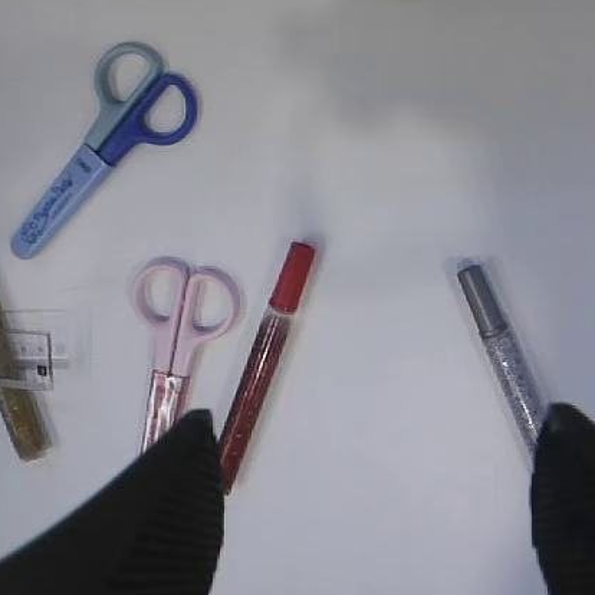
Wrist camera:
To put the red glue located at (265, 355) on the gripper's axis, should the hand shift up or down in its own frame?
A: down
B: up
A

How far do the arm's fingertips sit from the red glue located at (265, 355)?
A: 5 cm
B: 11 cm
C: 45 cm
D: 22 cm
D

